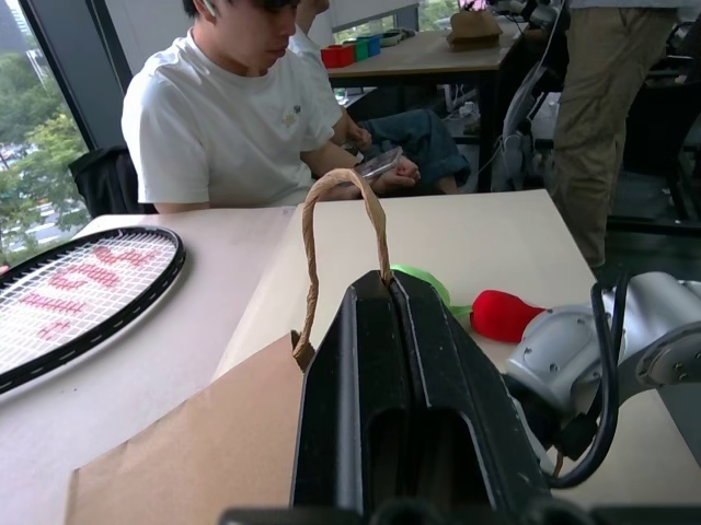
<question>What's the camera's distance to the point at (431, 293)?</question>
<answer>about 8.2 centimetres</answer>
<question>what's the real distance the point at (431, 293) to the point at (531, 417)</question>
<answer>about 19.9 centimetres</answer>
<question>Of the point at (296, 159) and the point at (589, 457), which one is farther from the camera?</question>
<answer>the point at (296, 159)</answer>
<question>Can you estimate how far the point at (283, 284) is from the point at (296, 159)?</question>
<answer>about 46.2 centimetres</answer>
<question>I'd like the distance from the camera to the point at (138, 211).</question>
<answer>about 89.7 centimetres</answer>
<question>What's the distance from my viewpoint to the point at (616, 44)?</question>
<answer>about 101.7 centimetres</answer>
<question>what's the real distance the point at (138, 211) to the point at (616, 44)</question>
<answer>about 116.2 centimetres</answer>
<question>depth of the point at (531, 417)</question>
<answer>about 24.1 centimetres</answer>
